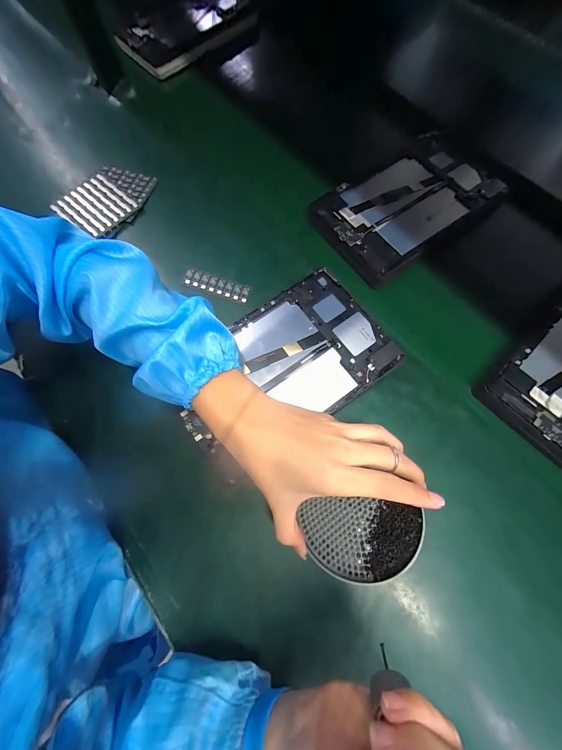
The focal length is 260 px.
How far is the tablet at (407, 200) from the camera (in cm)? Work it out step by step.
Edges: (342, 257), (477, 165)
True size ~ 23.4 cm
Size in pixels = sqrt((477 - 342)**2 + (257 - 165)**2) = 163 px
Distance = focal length * true size / size in pixels = 260 * 23.4 / 163 = 37.3 cm
